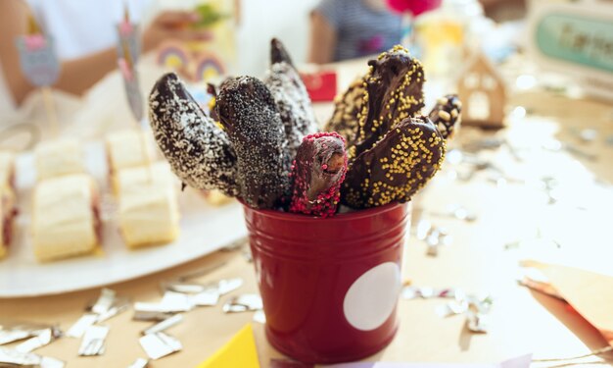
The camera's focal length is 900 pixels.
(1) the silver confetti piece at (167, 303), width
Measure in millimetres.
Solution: Approximately 14 millimetres
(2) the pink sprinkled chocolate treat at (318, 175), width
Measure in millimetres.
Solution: Approximately 29 millimetres
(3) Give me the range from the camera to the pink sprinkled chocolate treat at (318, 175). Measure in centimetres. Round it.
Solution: Approximately 48 centimetres
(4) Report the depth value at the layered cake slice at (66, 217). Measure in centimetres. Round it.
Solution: Approximately 72 centimetres
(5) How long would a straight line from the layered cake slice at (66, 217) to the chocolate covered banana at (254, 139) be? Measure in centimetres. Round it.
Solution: Approximately 27 centimetres
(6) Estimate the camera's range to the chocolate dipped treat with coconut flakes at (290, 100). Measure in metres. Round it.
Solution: Approximately 0.56 metres
